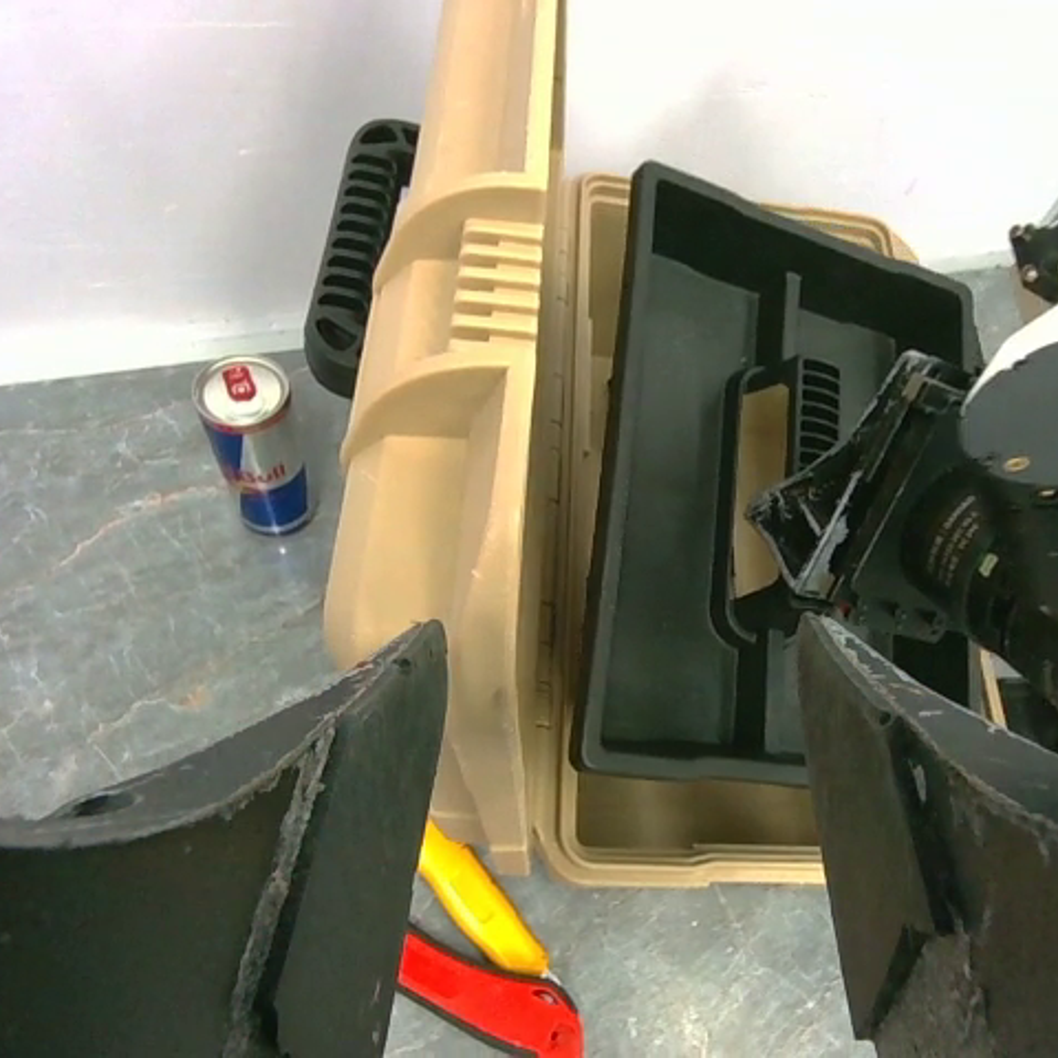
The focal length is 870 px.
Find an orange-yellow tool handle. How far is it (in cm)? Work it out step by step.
Position in the image: (450, 869)
Edges: (454, 922), (498, 889)
Span in the image = √((498 - 454)² + (922 - 889)²) = 55 px
Actual span ≈ 2.9 cm
Depth = focal length · actual span / span in the image = 870 · 2.9 / 55 = 45.9 cm
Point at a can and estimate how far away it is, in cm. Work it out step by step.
Position in the image: (245, 391)
Edges: (218, 460), (294, 432)
Span in the image = √((294 - 218)² + (460 - 432)²) = 81 px
Actual span ≈ 4.9 cm
Depth = focal length · actual span / span in the image = 870 · 4.9 / 81 = 52.6 cm
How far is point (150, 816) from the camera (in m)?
0.070
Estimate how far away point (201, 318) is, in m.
0.654
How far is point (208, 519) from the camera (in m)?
0.589
